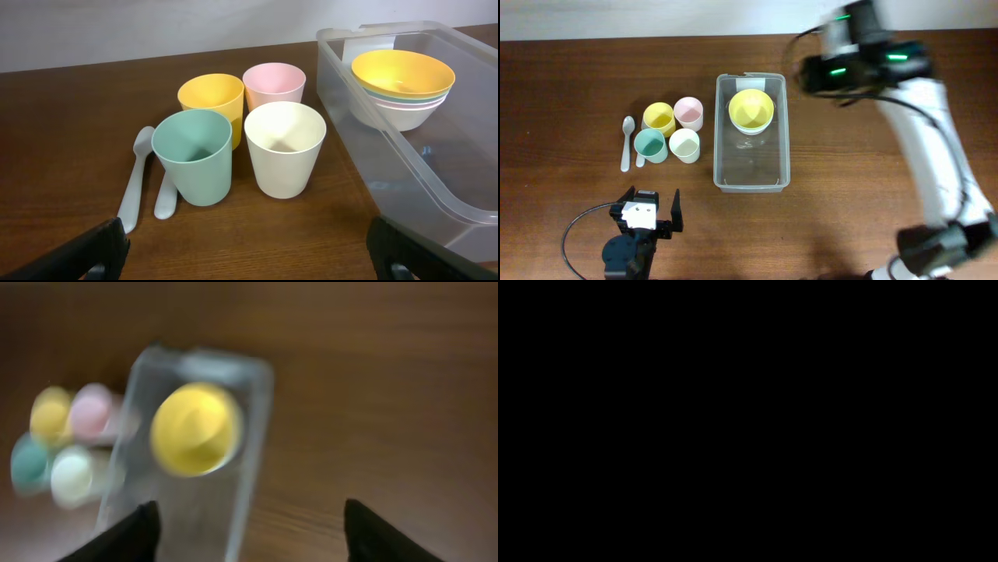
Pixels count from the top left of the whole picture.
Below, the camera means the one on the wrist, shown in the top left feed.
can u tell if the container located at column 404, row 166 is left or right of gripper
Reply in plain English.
The container located at column 404, row 166? right.
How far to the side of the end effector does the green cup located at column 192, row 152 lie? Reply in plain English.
About 0.066 metres to the left, I think.
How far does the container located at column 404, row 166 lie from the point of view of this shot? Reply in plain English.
It's roughly 0.195 metres from the lens.
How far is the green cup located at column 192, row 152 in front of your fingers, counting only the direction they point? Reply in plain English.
Roughly 0.186 metres.
